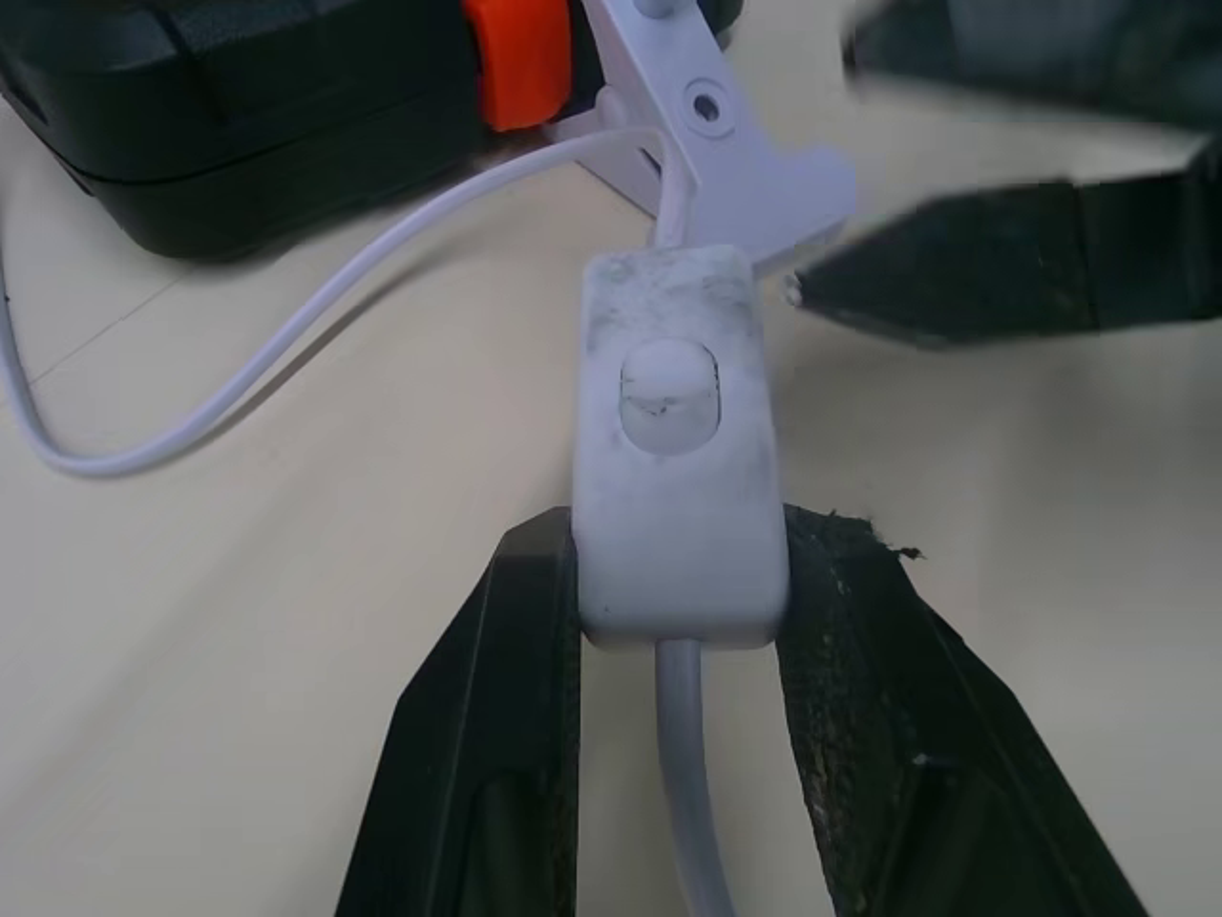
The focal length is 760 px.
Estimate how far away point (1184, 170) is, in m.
0.120
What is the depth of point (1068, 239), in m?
0.124
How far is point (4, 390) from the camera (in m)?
0.198
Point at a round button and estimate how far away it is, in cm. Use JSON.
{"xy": [669, 377], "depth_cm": 8.8}
